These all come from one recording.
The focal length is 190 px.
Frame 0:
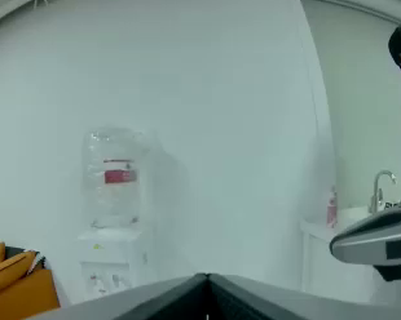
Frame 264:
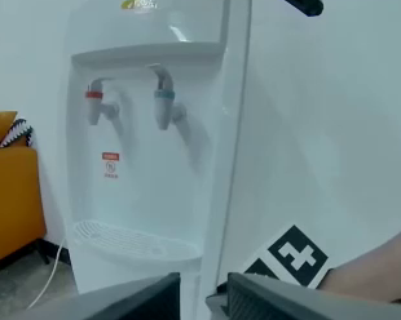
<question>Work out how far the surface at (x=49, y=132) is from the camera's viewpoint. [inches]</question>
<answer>25.0 inches</answer>
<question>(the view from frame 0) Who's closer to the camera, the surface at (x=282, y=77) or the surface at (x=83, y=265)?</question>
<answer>The surface at (x=83, y=265)</answer>
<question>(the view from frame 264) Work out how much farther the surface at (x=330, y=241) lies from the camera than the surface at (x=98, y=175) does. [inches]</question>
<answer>7.7 inches</answer>
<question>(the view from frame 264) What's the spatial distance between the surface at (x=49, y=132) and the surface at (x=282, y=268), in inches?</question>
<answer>32.7 inches</answer>
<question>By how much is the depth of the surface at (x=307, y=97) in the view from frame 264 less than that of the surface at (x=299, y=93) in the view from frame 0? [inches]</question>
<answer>22.7 inches</answer>
